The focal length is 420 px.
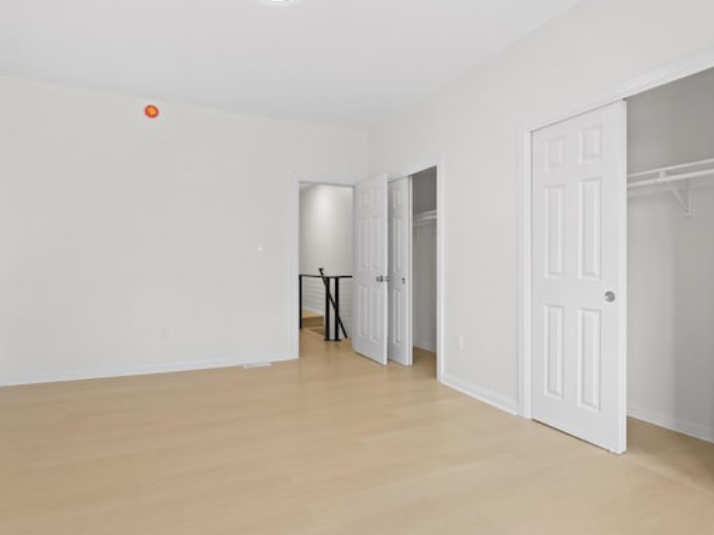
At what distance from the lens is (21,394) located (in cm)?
329

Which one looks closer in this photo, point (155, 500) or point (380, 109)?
point (155, 500)

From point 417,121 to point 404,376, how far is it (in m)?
2.45

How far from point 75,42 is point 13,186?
146 cm

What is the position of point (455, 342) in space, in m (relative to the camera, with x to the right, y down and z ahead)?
(0.83, 0.64, 3.64)

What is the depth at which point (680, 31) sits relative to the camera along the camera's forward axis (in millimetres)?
2121

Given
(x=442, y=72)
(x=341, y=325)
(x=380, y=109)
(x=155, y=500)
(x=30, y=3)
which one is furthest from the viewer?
(x=341, y=325)

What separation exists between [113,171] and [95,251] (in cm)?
78

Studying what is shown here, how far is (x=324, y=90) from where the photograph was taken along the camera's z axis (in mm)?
3888

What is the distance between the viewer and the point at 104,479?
6.61ft

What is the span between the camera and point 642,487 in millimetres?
2037

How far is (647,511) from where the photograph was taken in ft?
6.04

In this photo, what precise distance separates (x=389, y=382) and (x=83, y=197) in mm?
3279

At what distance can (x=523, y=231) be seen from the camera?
2959 mm

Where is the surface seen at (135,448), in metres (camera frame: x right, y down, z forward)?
(-1.28, 1.05, 2.38)

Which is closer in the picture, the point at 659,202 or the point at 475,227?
the point at 659,202

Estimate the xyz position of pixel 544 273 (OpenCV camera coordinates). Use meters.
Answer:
(1.23, 0.04, 2.85)

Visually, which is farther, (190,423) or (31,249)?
(31,249)

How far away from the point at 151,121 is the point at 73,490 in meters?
3.35

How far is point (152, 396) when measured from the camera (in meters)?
3.35

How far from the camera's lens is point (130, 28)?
279 centimetres

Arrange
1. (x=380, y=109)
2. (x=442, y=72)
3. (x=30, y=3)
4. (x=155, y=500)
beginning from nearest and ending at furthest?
(x=155, y=500) → (x=30, y=3) → (x=442, y=72) → (x=380, y=109)

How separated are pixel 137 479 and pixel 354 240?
144 inches
